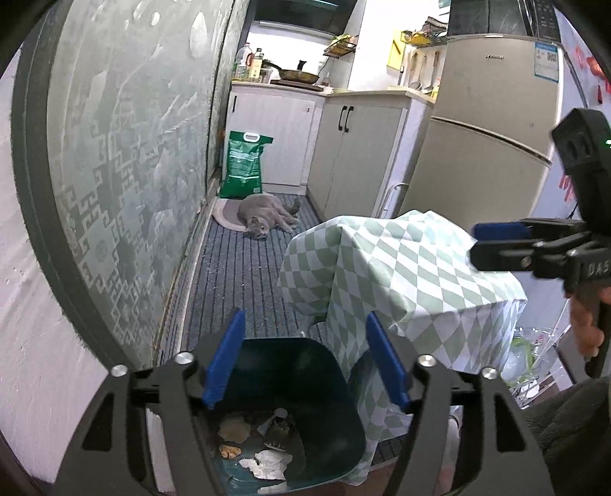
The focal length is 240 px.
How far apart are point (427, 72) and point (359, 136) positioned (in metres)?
0.827

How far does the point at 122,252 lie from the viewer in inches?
10.79

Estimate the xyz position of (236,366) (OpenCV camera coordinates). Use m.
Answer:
(-0.106, 0.181, 0.330)

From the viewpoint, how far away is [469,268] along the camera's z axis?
28.3cm

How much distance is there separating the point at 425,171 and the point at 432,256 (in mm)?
425

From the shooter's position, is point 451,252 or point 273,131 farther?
point 273,131

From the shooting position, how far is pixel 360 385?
0.249m

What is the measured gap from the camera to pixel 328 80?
1496 millimetres

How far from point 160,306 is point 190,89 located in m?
0.560

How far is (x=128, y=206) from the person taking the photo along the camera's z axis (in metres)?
0.284

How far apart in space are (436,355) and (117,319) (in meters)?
0.403

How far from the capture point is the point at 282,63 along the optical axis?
4.512 feet

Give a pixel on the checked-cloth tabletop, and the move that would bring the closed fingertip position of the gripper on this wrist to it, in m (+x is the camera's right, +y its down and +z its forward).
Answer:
(401, 266), offset (0.109, -0.019, 0.111)

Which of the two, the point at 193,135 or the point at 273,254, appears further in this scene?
the point at 273,254

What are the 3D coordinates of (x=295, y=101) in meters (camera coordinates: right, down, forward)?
(-0.043, -0.927, 1.220)

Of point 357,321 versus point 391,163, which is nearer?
point 357,321

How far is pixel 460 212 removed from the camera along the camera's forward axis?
0.476 metres

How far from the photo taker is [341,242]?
0.948 feet
